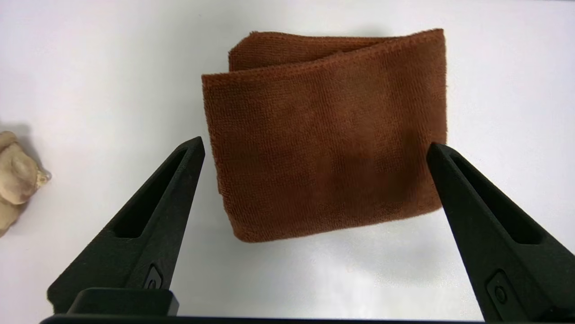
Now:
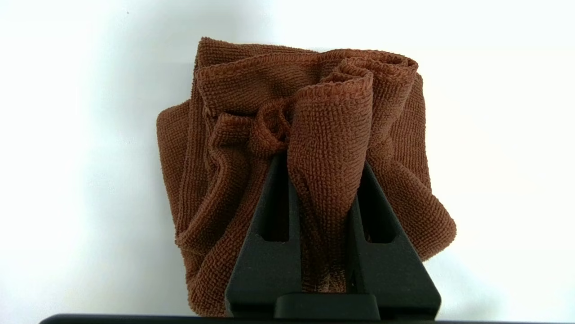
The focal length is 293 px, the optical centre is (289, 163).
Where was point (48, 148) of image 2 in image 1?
[146, 129]
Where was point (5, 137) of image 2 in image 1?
[117, 120]
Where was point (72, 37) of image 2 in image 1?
[169, 49]
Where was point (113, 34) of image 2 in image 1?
[198, 48]
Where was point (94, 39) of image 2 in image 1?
[184, 51]
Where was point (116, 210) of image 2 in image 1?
hidden
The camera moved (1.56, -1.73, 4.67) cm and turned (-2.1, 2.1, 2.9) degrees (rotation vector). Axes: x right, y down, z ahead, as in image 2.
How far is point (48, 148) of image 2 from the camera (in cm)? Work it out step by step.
In image 1: (146, 129)
Lens distortion: small
With the camera's turn undone = (146, 129) rotated by (2.1, -2.1, -2.9) degrees = (130, 125)
Disparity in x = 130 - 48 = 82 px
Pixels from centre = 130 - 289 = -159 px
Depth = (focal length * move right - pixels from centre * move ahead) / disparity = (293 * 1.56 - (-159) * 4.67) / 82 = (457.08 - (-742.53)) / 82 = 1199.61 / 82 = 14.6 cm
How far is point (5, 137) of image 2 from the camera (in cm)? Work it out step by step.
In image 1: (117, 120)
Lens distortion: small
With the camera's turn undone = (117, 120) rotated by (2.1, -2.1, -2.9) degrees = (99, 117)
Disparity in x = 99 - 5 = 94 px
Pixels from centre = 99 - 289 = -190 px
Depth = (focal length * move right - pixels from centre * move ahead) / disparity = (293 * 1.56 - (-190) * 4.67) / 94 = (457.08 - (-887.3)) / 94 = 1344.38 / 94 = 14.3 cm
